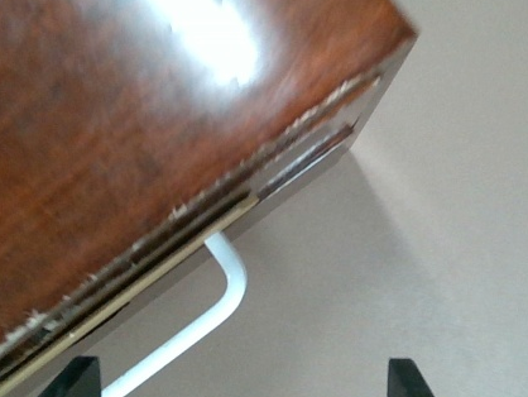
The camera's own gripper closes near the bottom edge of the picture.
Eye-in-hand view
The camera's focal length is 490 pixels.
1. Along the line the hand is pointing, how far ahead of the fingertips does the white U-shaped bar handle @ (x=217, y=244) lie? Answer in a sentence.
In the gripper's forward direction, the gap from the tips to the white U-shaped bar handle @ (x=217, y=244) measures 0.038 m.
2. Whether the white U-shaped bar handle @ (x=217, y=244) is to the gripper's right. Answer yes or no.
No
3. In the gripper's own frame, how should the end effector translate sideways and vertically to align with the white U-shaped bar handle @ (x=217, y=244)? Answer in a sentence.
The sideways and vertical offset from the gripper's axis to the white U-shaped bar handle @ (x=217, y=244) is 0.013 m to the left and 0.041 m up.
